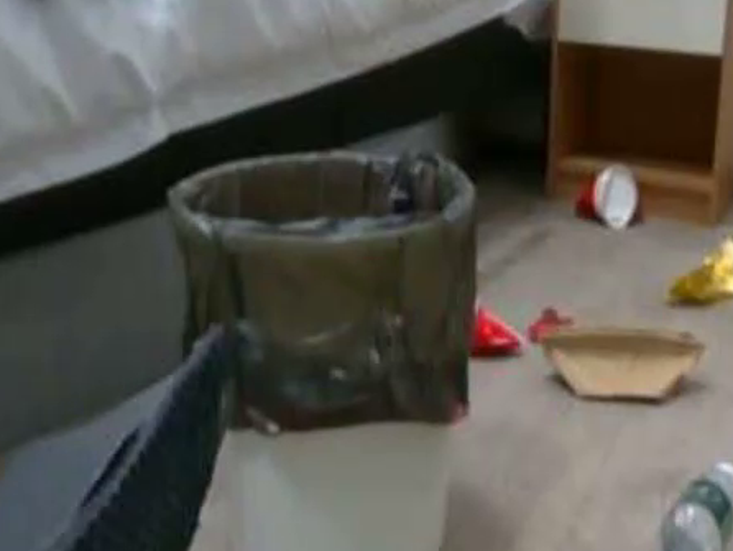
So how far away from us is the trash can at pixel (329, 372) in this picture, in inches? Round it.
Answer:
Roughly 23 inches
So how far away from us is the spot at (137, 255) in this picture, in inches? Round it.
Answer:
Roughly 39 inches
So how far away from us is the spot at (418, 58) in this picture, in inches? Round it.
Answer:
Roughly 54 inches
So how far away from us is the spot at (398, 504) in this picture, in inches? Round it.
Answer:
Roughly 25 inches
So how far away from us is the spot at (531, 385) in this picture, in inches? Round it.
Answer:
Roughly 40 inches
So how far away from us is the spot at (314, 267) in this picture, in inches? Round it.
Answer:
Roughly 23 inches
